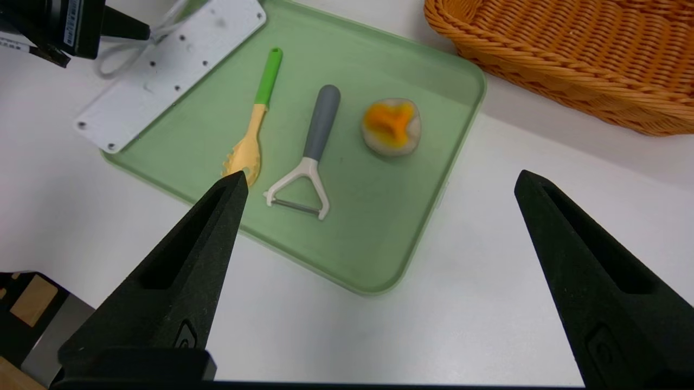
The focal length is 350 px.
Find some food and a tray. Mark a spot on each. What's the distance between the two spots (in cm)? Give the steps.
Food: at (391, 123), depth: about 33.0 cm
Tray: at (355, 247), depth: about 34.9 cm
Offset in the image plane: about 12.3 cm
Depth offset = 34.9 - 33.0 = 1.9 cm
Total distance = sqrt(offset in the image plane^2 + depth offset^2) = sqrt(12.3^2 + 1.9^2) = 12.4 cm
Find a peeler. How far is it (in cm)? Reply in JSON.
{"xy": [328, 95], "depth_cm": 37.1}
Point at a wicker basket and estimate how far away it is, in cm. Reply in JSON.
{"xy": [598, 53], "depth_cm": 35.7}
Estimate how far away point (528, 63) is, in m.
0.284
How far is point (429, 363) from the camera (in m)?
0.315
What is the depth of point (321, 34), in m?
0.418
